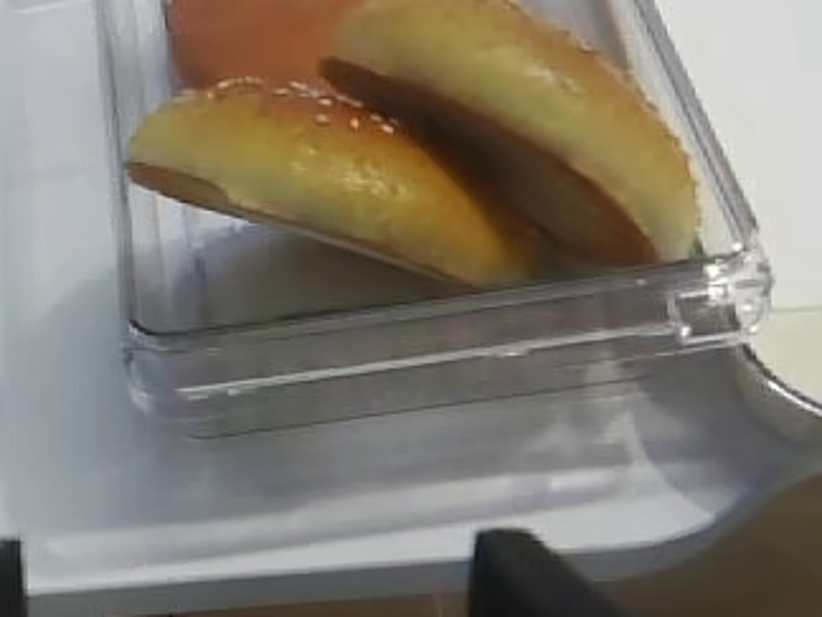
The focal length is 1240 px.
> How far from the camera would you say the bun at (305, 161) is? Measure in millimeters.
Close to 239 millimeters.
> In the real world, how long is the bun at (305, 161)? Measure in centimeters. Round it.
Around 8 centimeters long.
